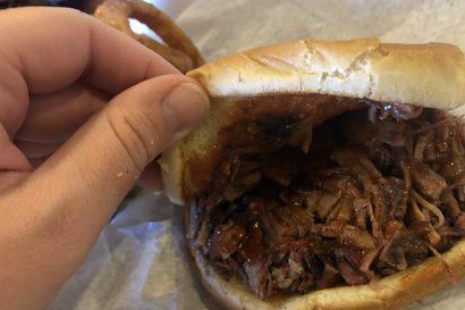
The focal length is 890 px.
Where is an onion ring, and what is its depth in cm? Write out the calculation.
Pixel: (157, 24)
Opposite edges: (104, 1), (203, 63)
Size in the image = sqrt((203 - 104)^2 + (63 - 1)^2) = 117 px
Actual size ≈ 4.8 cm
Depth = focal length * actual size / size in the image = 890 * 4.8 / 117 = 36.5 cm
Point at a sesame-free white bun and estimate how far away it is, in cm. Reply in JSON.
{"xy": [323, 90], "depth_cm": 27.3}
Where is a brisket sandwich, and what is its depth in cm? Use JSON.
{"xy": [335, 182], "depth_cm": 30.3}
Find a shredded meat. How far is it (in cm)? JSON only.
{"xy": [343, 199], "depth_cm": 30.0}
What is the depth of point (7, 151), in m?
0.252
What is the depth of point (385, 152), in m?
0.306
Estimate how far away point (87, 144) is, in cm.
25.5
